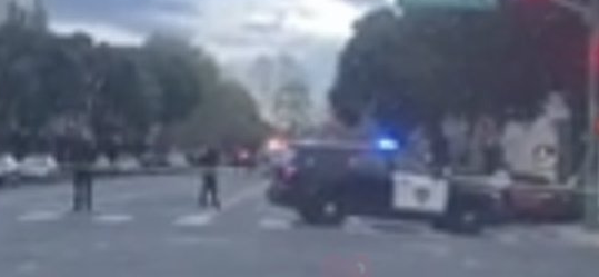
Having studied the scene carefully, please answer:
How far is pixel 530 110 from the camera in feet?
189

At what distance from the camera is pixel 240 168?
75.4m

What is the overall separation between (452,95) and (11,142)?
1154cm

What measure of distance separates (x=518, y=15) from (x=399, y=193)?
45.1 feet

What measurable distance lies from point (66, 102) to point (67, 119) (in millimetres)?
596

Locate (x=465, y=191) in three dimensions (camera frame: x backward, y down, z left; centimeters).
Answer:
(-4227, 98, -304)

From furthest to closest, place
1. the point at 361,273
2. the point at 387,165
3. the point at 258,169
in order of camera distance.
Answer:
the point at 258,169, the point at 387,165, the point at 361,273

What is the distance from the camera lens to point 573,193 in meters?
48.2

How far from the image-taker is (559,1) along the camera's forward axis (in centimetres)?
3993

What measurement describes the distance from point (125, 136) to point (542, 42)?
19.8 m

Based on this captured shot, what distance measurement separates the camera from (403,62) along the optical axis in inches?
2514

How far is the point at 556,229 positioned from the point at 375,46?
3516 cm

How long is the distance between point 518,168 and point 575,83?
24.8 metres

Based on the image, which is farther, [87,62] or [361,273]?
[87,62]

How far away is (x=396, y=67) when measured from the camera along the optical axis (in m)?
66.9

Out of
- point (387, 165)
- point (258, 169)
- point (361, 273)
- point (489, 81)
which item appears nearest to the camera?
point (361, 273)

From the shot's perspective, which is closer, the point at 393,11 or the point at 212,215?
the point at 212,215

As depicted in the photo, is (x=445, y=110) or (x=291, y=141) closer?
(x=291, y=141)

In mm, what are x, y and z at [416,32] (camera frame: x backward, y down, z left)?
(-61284, -2824, -3116)

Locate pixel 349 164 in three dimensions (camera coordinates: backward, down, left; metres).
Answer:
(-40.95, 0.46, -0.89)

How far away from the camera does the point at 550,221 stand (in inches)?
1909

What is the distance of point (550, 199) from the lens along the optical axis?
4879 centimetres

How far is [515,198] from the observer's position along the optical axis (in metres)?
47.8
